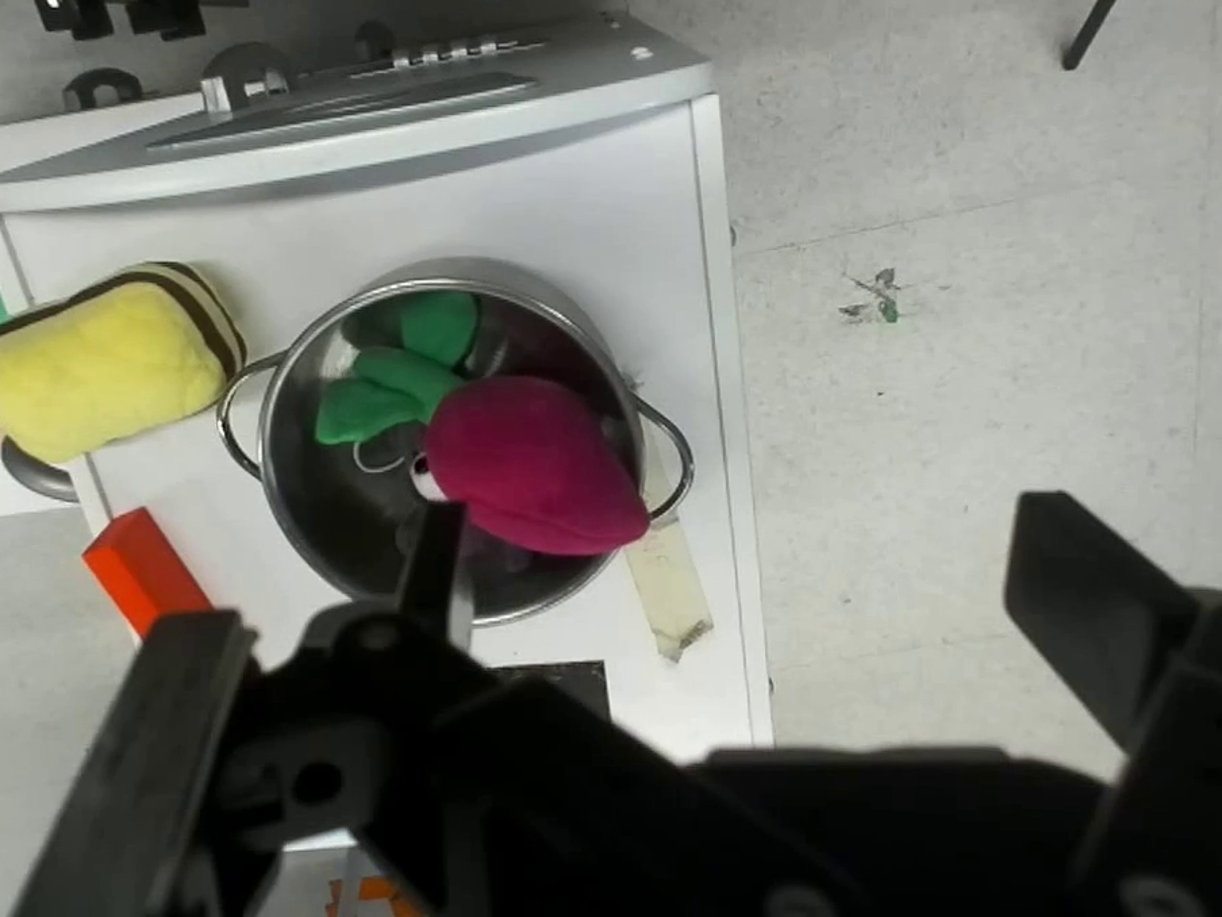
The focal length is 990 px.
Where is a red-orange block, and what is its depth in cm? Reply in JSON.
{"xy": [148, 571], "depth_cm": 37.2}
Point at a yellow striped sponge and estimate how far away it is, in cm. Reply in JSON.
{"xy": [110, 369], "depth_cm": 30.8}
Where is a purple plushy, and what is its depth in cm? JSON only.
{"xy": [541, 463], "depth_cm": 29.2}
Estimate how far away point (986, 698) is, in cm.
137.6
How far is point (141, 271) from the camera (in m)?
0.312
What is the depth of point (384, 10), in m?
1.039
